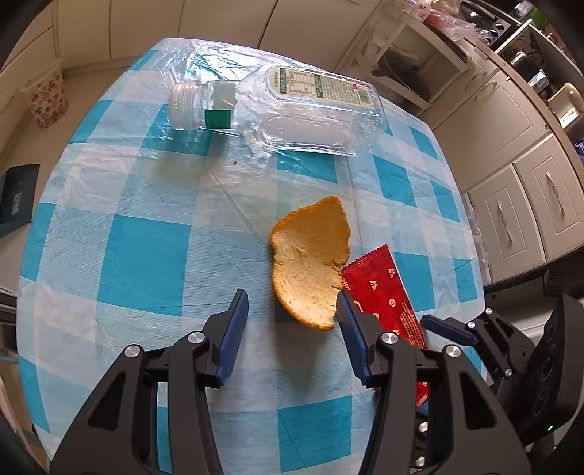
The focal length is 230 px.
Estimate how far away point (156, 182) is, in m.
0.130
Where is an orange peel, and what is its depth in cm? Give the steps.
Pixel: (310, 256)
Endpoints: (305, 326), (311, 205)
Span in pixels = √((311 − 305)² + (326 − 205)²) = 121 px
Physical span ≈ 7.6 cm
Distance from the camera = focal length × physical span ÷ span in pixels = 230 × 7.6 ÷ 121 = 14.4 cm
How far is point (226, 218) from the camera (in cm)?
14.1
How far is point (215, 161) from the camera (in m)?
0.153
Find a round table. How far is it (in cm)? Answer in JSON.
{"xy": [146, 256], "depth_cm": 11.3}
